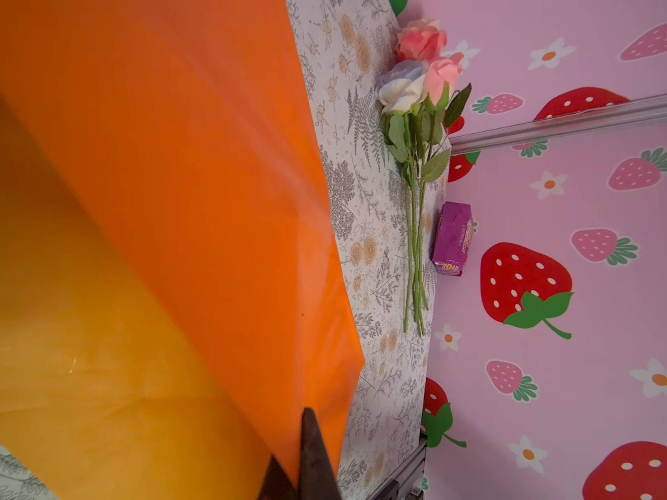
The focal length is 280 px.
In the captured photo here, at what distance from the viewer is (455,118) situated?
0.442 m

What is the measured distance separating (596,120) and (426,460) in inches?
31.73

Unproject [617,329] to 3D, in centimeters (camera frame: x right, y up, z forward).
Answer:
(53.1, -14.2, 59.2)

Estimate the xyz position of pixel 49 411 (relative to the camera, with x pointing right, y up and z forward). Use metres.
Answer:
(-0.142, -0.075, 0.120)

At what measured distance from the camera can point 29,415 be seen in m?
0.115

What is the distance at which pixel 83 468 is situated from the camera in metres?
0.130

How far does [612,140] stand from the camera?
2.164ft

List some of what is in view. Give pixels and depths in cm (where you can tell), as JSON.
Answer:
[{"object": "glossy orange wrapping paper", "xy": [127, 216]}, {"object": "purple snack packet", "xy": [452, 238], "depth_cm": 64.3}, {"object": "fake flowers", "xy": [416, 142], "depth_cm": 45.0}]

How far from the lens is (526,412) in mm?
631

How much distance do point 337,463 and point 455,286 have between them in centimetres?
53.6

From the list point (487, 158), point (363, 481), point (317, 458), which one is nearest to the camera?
point (317, 458)

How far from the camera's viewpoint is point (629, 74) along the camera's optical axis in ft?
1.898

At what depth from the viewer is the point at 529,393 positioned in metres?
0.634

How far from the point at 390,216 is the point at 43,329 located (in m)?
0.431

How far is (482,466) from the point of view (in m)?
0.649

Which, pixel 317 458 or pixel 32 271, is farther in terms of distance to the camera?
pixel 32 271

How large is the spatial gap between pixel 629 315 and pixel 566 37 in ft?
1.559

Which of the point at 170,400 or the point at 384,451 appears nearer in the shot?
the point at 170,400
